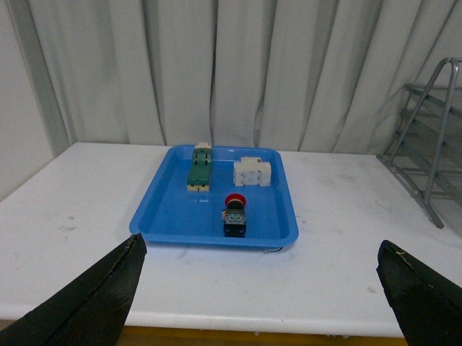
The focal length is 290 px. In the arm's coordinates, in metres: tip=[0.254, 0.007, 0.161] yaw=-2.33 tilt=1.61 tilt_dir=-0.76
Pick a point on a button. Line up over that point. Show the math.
Button: pixel (234, 214)
Where the gripper would land: below the picture
Gap right in the picture ≈ 0.007 m
Gap up in the picture ≈ 0.304 m
Picture right, in the arm's axes = (cos(yaw), sin(yaw)) = (cos(-2.33), sin(-2.33)) = (-0.688, -0.725)
Picture up, in the arm's axes = (-sin(yaw), cos(yaw)) = (0.725, -0.688)
Move = gap right × picture right + gap up × picture up = 0.007 × (-0.688, -0.725) + 0.304 × (0.725, -0.688) = (0.216, -0.214) m
Target = tip + move = (0.254, 0.007) + (0.216, -0.214) = (0.470, -0.207) m
Distance to move = √(0.216² + (-0.214)²) = 0.304 m
Already lined up (within 0.02 m)? 0.304 ≥ 0.02, so no
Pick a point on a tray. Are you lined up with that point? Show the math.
Tray: pixel (173, 215)
Where the gripper would land: below the picture
Gap right in the picture ≈ -0.101 m
Gap up in the picture ≈ 0.340 m
Picture right, in the arm's axes = (cos(yaw), sin(yaw)) = (cos(-2.33), sin(-2.33)) = (-0.688, -0.725)
Picture up, in the arm's axes = (-sin(yaw), cos(yaw)) = (0.725, -0.688)
Move = gap right × picture right + gap up × picture up = -0.101 × (-0.688, -0.725) + 0.340 × (0.725, -0.688) = (0.316, -0.161) m
Target = tip + move = (0.254, 0.007) + (0.316, -0.161) = (0.570, -0.154) m
Distance to move = √(0.316² + (-0.161)²) = 0.355 m
Lined up (within 0.02 m)? 0.355 ≥ 0.02, so no
